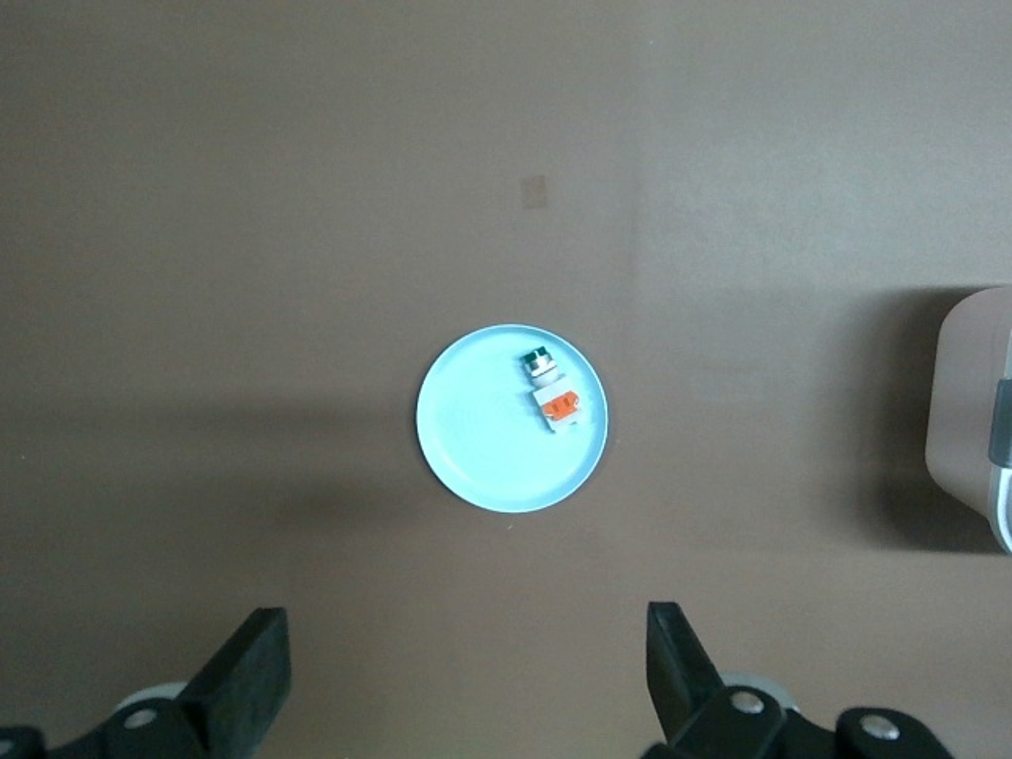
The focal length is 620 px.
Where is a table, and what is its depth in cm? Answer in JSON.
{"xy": [467, 663], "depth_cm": 64.2}
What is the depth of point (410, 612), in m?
0.637
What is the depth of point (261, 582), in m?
0.641
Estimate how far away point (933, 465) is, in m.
0.562
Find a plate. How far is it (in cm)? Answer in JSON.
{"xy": [473, 443], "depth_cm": 60.2}
